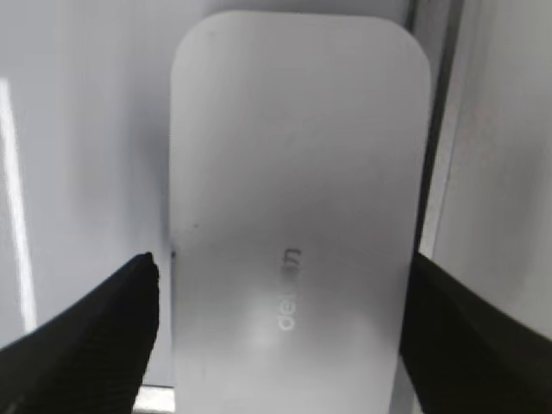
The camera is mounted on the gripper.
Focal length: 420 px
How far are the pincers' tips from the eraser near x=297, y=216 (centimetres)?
2.4 cm
